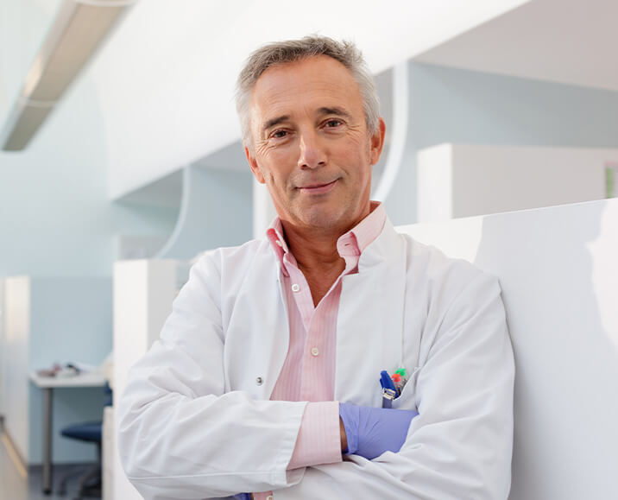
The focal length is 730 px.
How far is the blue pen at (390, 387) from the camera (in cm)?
113.4
